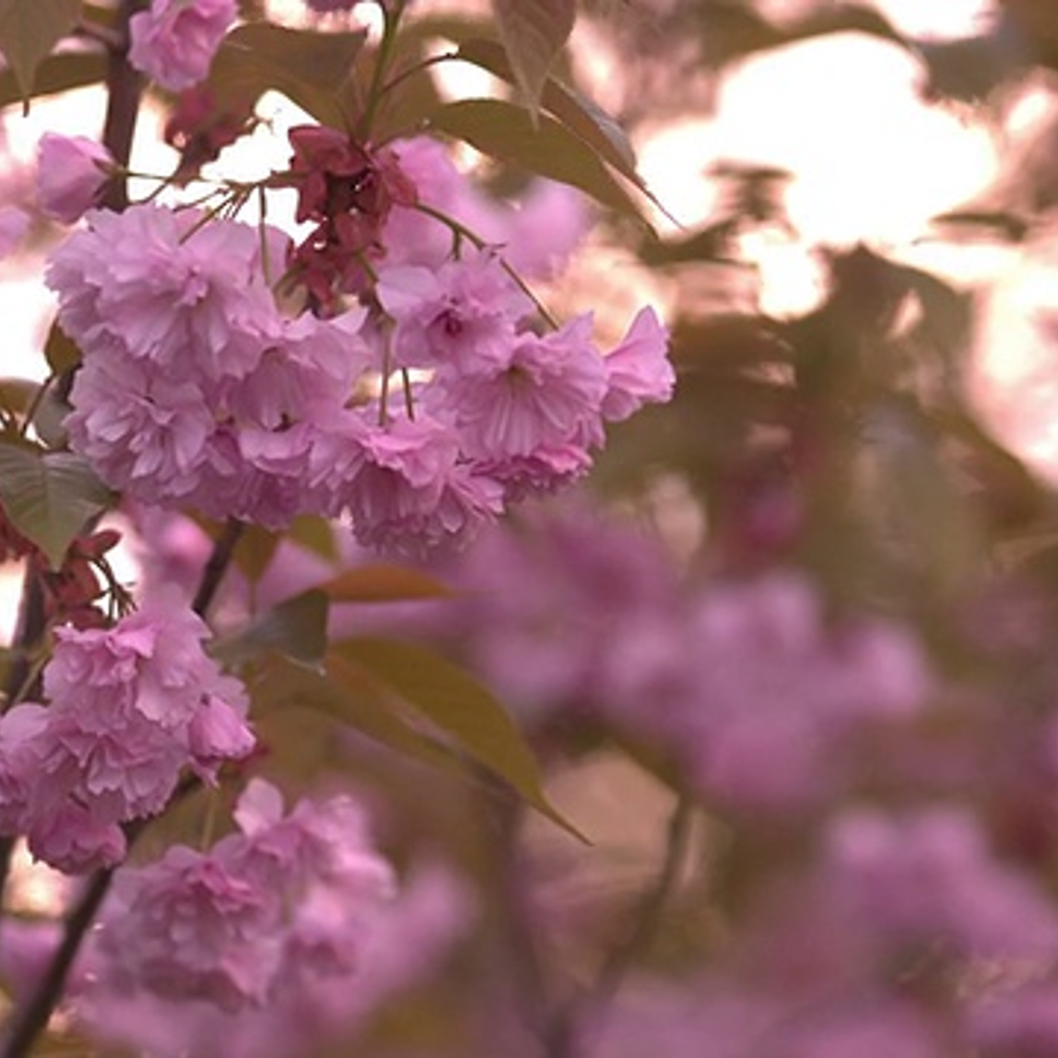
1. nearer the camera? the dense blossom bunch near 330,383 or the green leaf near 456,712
dense blossom bunch
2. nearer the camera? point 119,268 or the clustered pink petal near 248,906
point 119,268
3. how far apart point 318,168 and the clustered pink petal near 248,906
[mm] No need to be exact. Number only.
209
